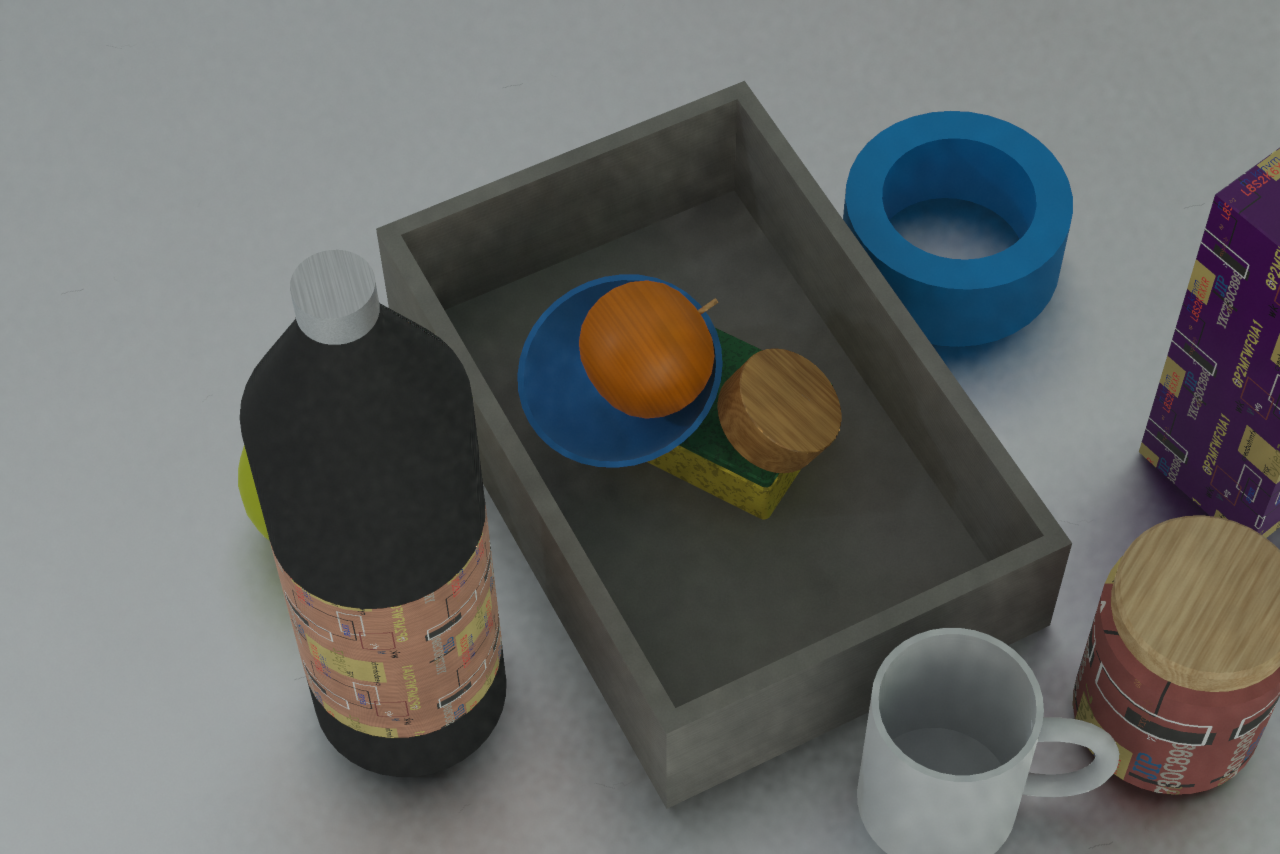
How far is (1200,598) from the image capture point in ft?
3.348

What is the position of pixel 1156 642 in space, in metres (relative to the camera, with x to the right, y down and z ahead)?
(0.211, 0.088, 1.009)

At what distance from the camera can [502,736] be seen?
111.2 centimetres

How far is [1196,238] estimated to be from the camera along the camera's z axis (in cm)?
126.2

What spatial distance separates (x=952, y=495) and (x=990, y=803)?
0.619ft

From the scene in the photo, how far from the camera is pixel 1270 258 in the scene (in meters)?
1.018

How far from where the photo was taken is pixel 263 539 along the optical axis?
117.0 cm

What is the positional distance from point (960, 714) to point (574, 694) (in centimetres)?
17.5

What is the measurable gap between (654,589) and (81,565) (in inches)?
10.66

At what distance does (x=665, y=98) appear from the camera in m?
1.317

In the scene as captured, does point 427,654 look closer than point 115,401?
Yes

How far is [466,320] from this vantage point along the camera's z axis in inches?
48.61

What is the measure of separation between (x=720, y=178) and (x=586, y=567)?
10.86 inches

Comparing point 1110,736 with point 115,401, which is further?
point 115,401

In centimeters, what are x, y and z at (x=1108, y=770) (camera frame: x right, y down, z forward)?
(19.8, 14.5, 104.3)

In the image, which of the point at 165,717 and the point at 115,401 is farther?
the point at 115,401

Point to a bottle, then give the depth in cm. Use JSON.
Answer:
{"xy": [377, 523], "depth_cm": 91.9}

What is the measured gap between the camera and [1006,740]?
42.46 inches
